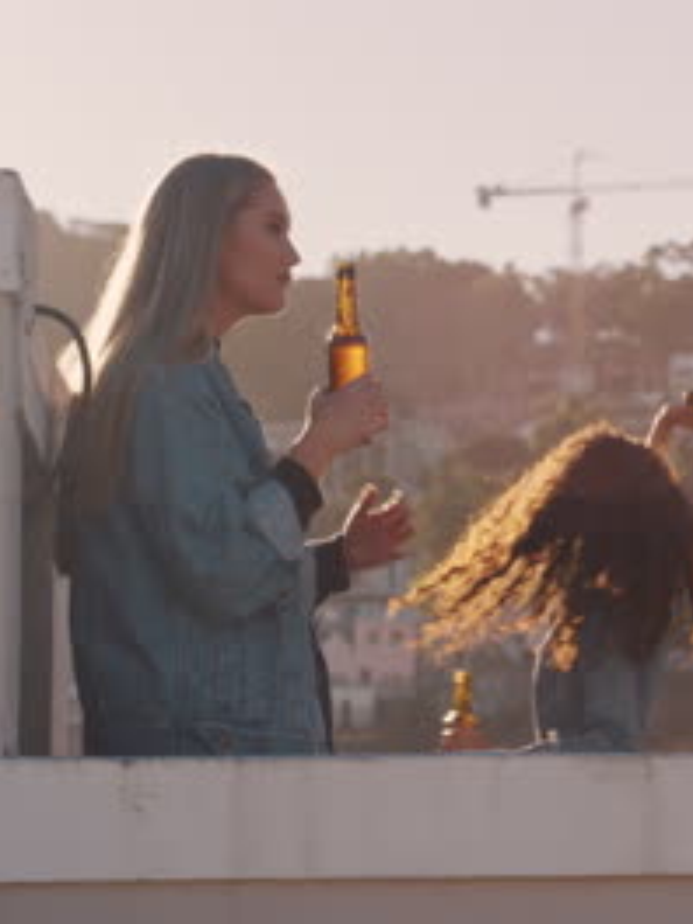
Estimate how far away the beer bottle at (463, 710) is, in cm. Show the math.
Edge pixels: (460, 669), (460, 751)
Real span ≈ 16.6 cm
Span in the image = 751 - 669 = 82 px
Focal length ≈ 3420 px
Depth = focal length * real span / span in the image = 3420 * 16.6 / 82 = 692.3 cm
